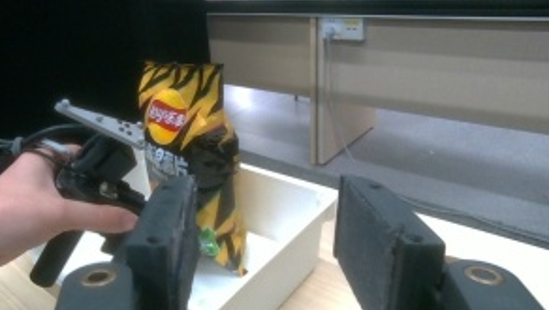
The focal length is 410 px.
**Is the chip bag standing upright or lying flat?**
The chip bag is standing upright, leaning slightly.

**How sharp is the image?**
Somewhat soft and grainy

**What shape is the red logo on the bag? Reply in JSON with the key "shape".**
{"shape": "oval"}

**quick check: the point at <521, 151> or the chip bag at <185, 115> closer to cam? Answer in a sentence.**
Of the point at <521, 151> and the chip bag at <185, 115>, the shallower in depth is the chip bag at <185, 115>.

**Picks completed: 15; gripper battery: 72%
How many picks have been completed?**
15 picks

